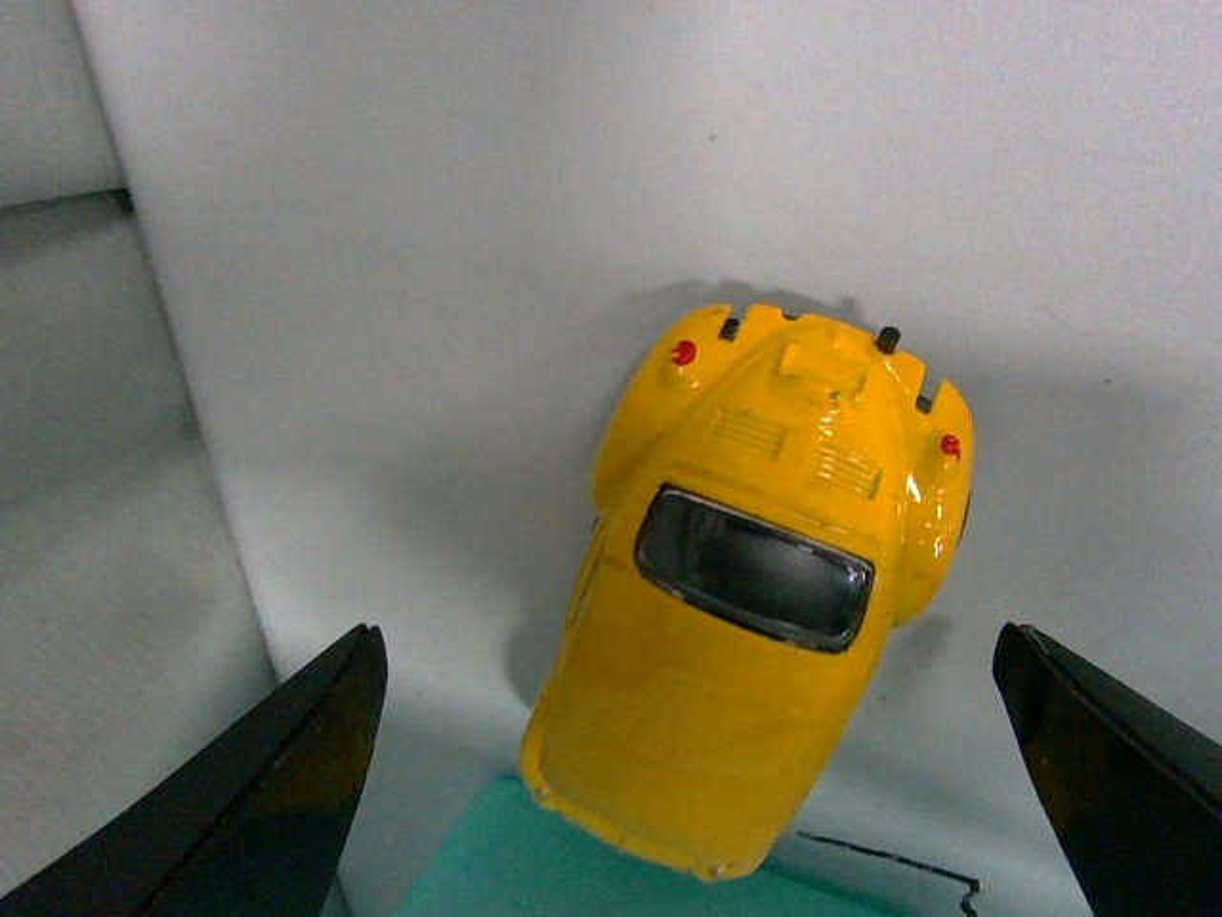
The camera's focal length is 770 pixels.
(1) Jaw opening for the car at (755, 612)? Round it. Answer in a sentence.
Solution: Measured across, the car at (755, 612) comes to 4 centimeters.
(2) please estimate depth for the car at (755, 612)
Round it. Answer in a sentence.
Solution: The camera sees the car at (755, 612) at a depth of 8 centimeters.
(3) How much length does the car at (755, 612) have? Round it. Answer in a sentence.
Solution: Tip to tip, the car at (755, 612) measures about 8 centimeters.
